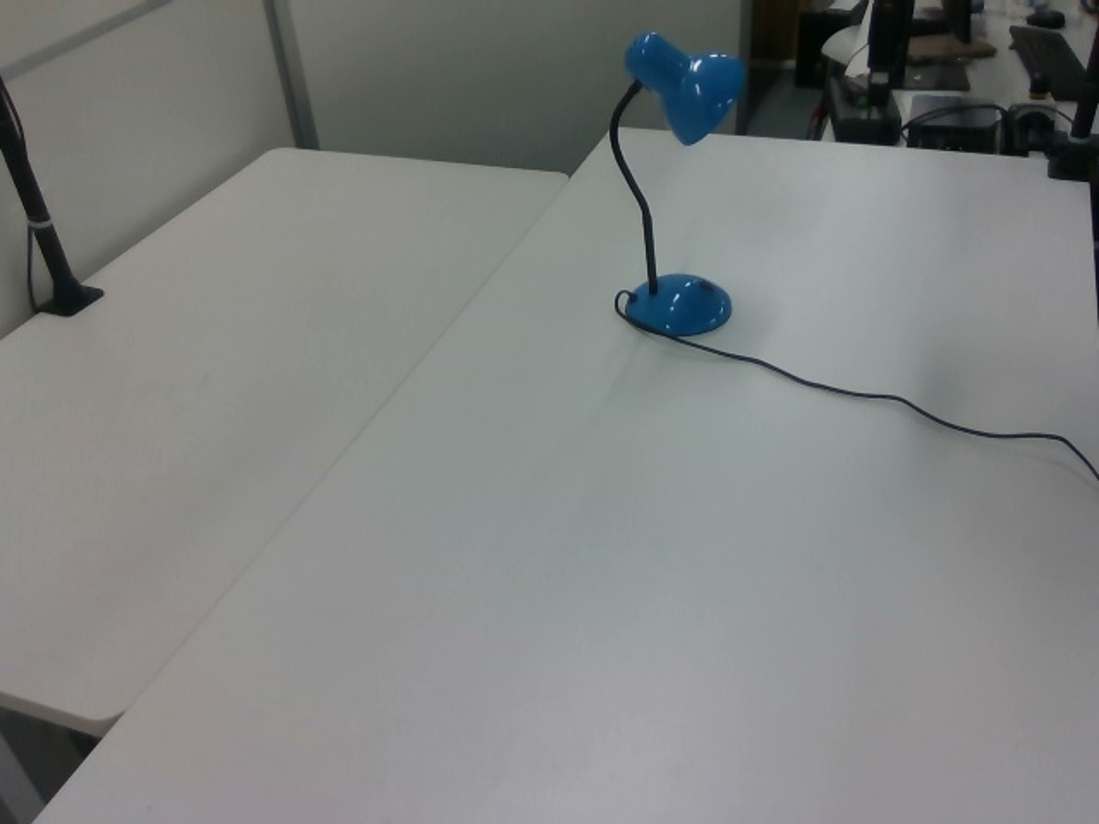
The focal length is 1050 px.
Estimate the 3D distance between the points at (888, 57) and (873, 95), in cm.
4.8
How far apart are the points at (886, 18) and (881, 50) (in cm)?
12.8
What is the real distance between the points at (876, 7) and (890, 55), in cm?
4.7
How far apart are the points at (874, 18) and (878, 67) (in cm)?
4.9
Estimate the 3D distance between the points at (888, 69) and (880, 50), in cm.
9.3
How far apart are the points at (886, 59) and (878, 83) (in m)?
0.033
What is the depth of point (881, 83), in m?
1.055
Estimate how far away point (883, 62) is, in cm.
102.8
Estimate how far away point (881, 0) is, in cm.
102.9
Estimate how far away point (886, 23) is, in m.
1.011
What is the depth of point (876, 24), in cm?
101.4
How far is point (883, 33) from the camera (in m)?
1.016
